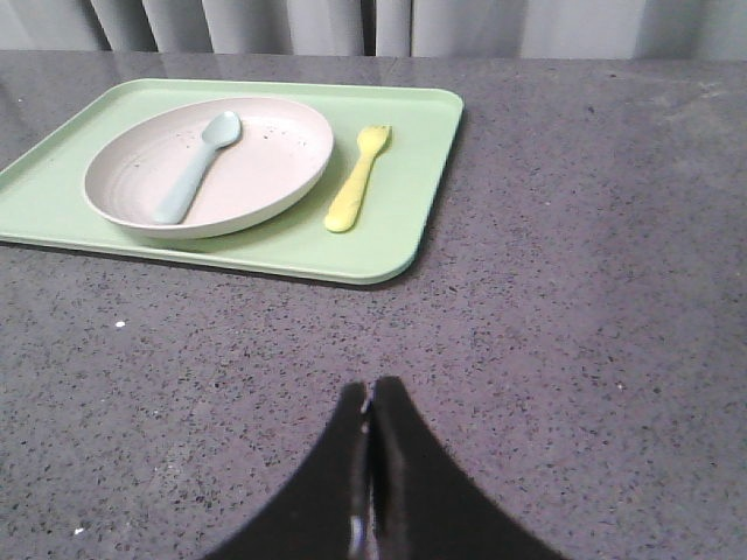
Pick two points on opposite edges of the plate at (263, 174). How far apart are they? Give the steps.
True size ~ 19.1 cm
Edges: (84, 194), (333, 144)
Size in pixels = sqrt((333 - 84)**2 + (194 - 144)**2) = 254 px
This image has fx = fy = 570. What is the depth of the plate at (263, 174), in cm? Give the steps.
Depth = focal length * true size / size in pixels = 570 * 19.1 / 254 = 42.9 cm
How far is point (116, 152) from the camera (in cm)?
48.8
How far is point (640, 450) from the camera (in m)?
0.272
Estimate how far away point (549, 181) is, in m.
0.440
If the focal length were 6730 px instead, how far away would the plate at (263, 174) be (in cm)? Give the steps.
Depth = focal length * true size / size in pixels = 6730 * 19.1 / 254 = 506.1 cm
